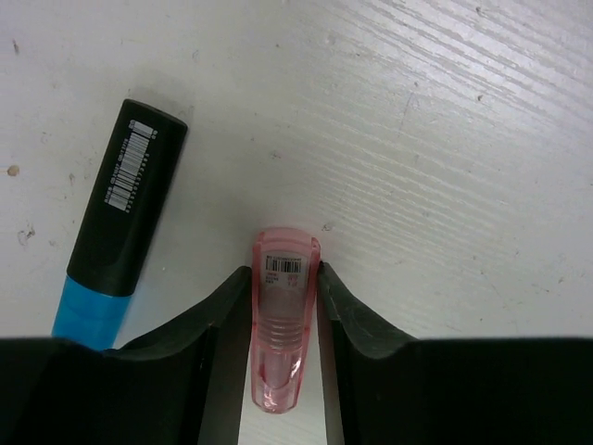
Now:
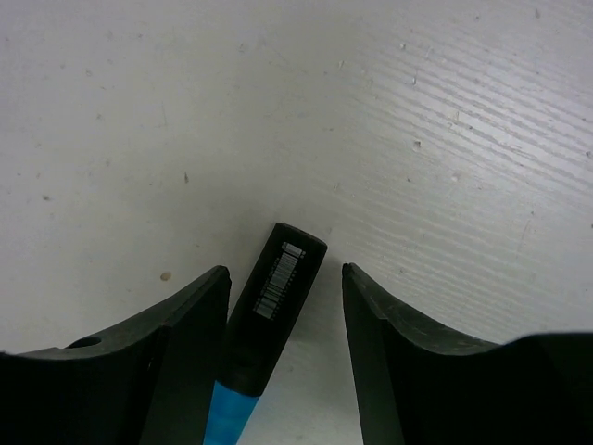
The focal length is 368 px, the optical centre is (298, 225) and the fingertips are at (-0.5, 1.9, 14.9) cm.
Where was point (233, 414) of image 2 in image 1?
[104, 316]
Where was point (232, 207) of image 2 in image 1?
[77, 84]
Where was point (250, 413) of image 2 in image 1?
[124, 313]
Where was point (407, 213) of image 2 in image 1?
[277, 86]
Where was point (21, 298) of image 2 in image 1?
out of view
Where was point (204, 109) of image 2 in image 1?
out of view
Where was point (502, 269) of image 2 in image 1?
[383, 150]
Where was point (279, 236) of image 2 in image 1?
[127, 114]
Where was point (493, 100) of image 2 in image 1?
out of view
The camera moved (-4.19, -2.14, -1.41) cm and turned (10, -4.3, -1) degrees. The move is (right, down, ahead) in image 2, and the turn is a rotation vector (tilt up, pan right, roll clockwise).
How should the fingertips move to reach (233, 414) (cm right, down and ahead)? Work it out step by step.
In image 1: (104, 316)
Lens distortion: small
Without the rotation = (104, 316) rotated by (-10, 4.3, 1) degrees = (126, 380)
Shift in x = 126 − 233 = -107 px
Pixels from centre = 126 − 298 = -172 px
Depth = (focal length × move right − pixels from centre × move ahead) ÷ shift = (368 × (-4.19) − (-172) × (-1.41)) ÷ (-107) = (-1541.92 − 242.52) ÷ (-107) = -1784.44 ÷ (-107) = 16.7 cm
Right of the camera ≈ -3.0 cm
Down from the camera ≈ 8.8 cm
Offset = (right, down, depth) − fingertips = (-3.0, 8.8, 16.7) − (-0.5, 1.9, 14.9) = (-2.5, 6.9, 1.8) cm
Is that point where the fingertips would close? no
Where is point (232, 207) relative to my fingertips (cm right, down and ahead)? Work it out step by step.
In image 1: (77, 84)
Lens distortion: small
Without the rotation = (77, 84) rotated by (-10, 4.3, 1) degrees = (124, 154)
Shift in x = 124 − 232 = -108 px
Pixels from centre = 124 − 298 = -174 px
Depth = (focal length × move right − pixels from centre × move ahead) ÷ shift = (368 × (-4.19) − (-174) × (-1.41)) ÷ (-108) = (-1541.92 − 245.34) ÷ (-108) = -1787.26 ÷ (-108) = 16.5 cm
Right of the camera = (x − centre x) × depth ÷ focal length = (232 − 298) × 16.5 ÷ 368 = -3.0 cm
Down from the camera = (y − centre y) × depth ÷ focal length = (207 − 225) × 16.5 ÷ 368 = -0.8 cm
Offset = (right, down, depth) − fingertips = (-3.0, -0.8, 16.5) − (-0.5, 1.9, 14.9) = (-2.5, -2.7, 1.6) cm
Is that point where the fingertips would close? no
